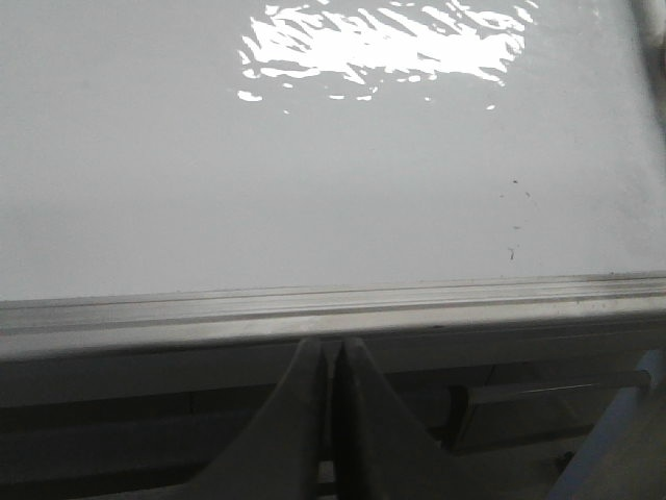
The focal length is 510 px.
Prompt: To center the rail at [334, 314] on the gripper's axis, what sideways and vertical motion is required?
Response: It's 0.2 cm right and 2.8 cm down in the gripper's frame.

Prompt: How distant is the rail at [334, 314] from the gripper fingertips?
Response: Around 8.2 cm to the rail at [334, 314].

